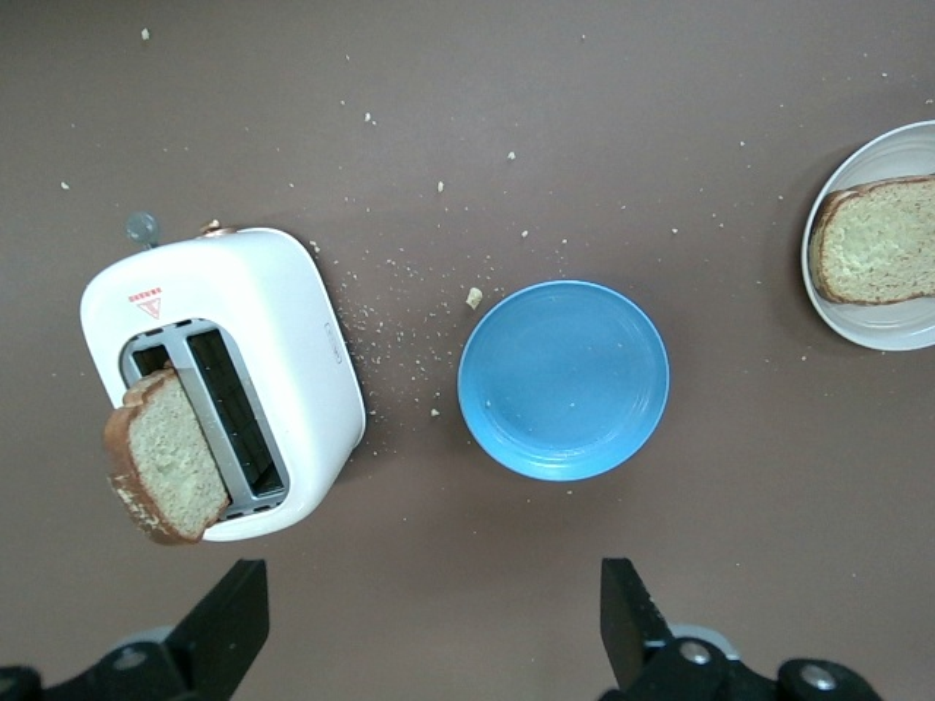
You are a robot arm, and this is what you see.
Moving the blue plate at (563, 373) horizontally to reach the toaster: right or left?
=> left
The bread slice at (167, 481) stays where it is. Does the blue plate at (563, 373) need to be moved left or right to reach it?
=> left
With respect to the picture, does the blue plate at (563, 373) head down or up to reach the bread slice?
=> down
